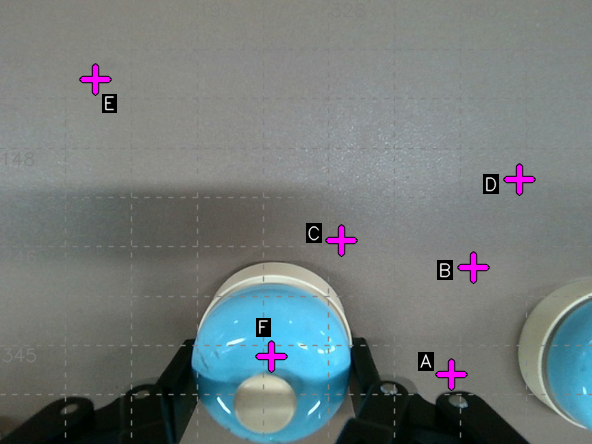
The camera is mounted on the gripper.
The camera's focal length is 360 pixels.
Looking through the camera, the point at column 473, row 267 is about 156mm away.
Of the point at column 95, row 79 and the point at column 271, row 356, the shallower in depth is the point at column 271, row 356.
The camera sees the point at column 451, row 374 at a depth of 161mm.
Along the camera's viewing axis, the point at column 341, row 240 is 152mm out.
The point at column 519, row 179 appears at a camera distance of 153mm.
